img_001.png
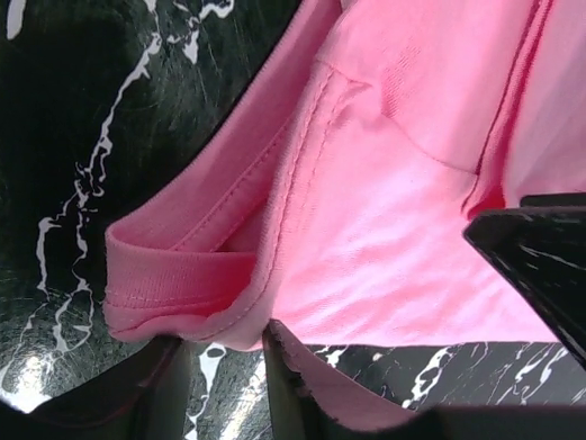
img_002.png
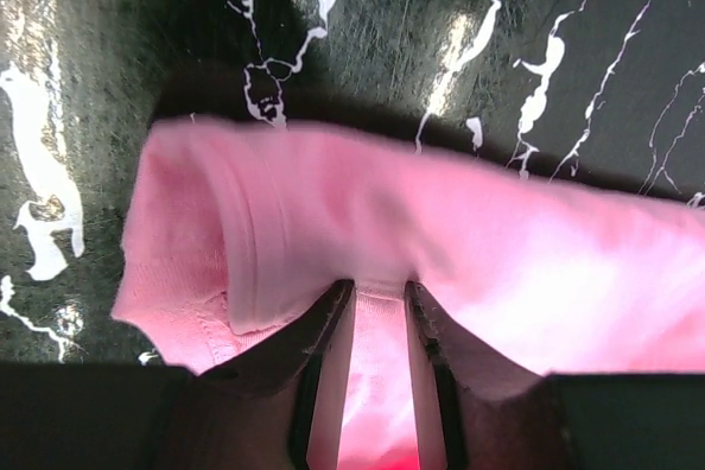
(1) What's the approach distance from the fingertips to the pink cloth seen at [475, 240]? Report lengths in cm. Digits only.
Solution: 1.0
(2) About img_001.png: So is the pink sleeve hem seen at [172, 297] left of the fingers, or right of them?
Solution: left
